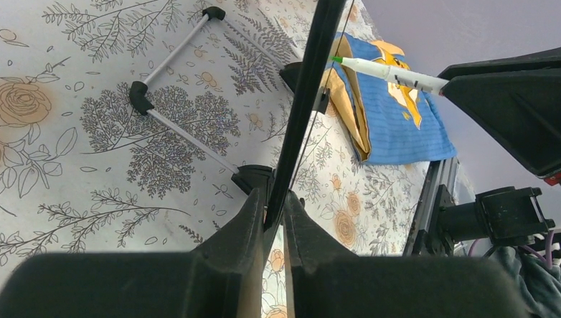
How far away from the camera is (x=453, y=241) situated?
541mm

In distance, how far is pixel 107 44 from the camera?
0.223 m

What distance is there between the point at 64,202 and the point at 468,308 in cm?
20.2

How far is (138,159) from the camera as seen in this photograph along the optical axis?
213mm

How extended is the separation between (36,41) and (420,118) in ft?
2.193

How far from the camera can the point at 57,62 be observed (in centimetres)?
19.5

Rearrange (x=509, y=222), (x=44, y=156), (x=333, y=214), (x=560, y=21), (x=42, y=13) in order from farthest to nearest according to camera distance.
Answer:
(x=560, y=21)
(x=509, y=222)
(x=333, y=214)
(x=42, y=13)
(x=44, y=156)

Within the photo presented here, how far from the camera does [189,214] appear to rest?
0.226 metres

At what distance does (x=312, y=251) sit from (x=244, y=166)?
0.205 m

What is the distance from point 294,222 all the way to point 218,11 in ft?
0.944

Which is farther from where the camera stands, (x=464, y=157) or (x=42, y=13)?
(x=464, y=157)

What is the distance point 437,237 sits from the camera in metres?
0.518

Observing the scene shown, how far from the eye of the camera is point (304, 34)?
1.455 ft

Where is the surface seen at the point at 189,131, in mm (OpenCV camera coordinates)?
(-74, -22, 250)

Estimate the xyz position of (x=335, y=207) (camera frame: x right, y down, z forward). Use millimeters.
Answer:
(63, 56, 357)

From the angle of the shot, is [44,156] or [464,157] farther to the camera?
[464,157]

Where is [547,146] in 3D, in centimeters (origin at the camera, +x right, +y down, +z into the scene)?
(15.9, -0.8, 18.2)

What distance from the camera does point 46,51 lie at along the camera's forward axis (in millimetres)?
193

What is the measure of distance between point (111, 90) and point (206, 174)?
0.091 metres

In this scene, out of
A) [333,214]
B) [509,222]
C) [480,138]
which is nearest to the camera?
[333,214]

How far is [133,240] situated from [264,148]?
0.492 feet

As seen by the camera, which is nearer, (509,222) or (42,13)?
(42,13)

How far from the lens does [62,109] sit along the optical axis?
18.9 centimetres
